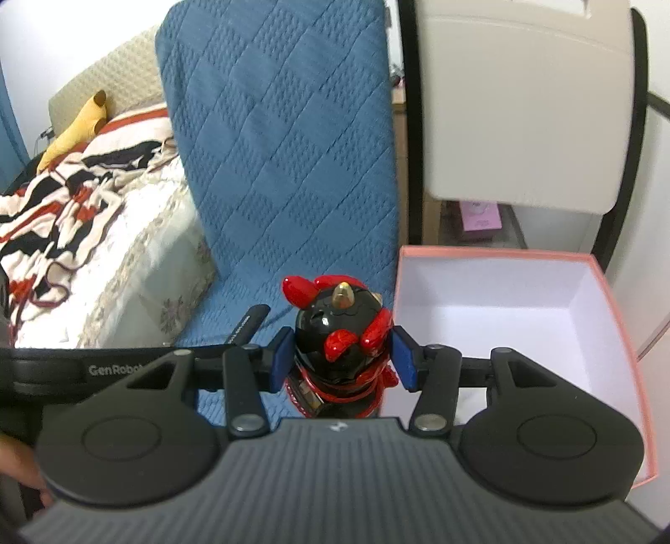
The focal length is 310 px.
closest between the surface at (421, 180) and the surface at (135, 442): The surface at (135, 442)
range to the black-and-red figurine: 4.7 inches
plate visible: False
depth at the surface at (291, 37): 11.6 inches
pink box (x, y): (524, 318)
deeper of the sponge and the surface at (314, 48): Not in view
